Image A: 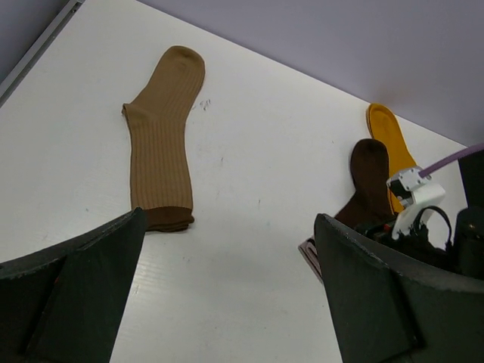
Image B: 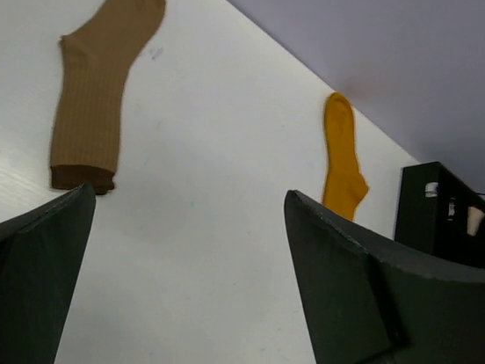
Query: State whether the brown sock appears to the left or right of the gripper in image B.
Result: Left.
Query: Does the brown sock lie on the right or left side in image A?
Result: Left.
